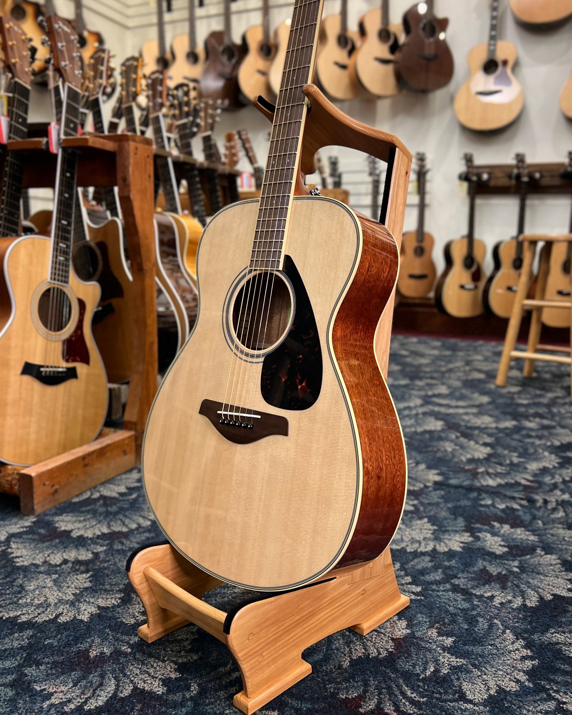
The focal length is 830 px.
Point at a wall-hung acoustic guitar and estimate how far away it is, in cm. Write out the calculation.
Location: (463, 265)
Edges: (457, 316), (472, 155)
Size in pixels = sqrt((472 - 457)**2 + (316 - 155)**2) = 162 px
Real size ~ 86.7 cm
Distance from the camera = focal length * real size / size in pixels = 830 * 86.7 / 162 = 444.2 cm
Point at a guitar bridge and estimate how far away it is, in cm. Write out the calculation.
Location: (242, 422)
Edges: (199, 412), (287, 432)
Size in pixels = sqrt((287 - 199)**2 + (432 - 412)**2) = 90 px
Real size ~ 14.2 cm
Distance from the camera = focal length * real size / size in pixels = 830 * 14.2 / 90 = 131.0 cm
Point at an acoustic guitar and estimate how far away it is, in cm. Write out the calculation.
Location: (508, 254)
Edges: (497, 314), (524, 155)
Size in pixels = sqrt((524 - 497)**2 + (314 - 155)**2) = 161 px
Real size ~ 82.8 cm
Distance from the camera = focal length * real size / size in pixels = 830 * 82.8 / 161 = 426.9 cm
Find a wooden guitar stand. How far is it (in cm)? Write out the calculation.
Location: (264, 616)
Edges: (146, 610), (403, 608)
Size in pixels = sqrt((403 - 146)**2 + (610 - 608)**2) = 257 px
Real size ~ 41.4 cm
Distance from the camera = focal length * real size / size in pixels = 830 * 41.4 / 257 = 133.7 cm
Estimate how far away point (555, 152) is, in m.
4.42
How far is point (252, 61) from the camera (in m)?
5.01
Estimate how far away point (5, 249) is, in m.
1.88
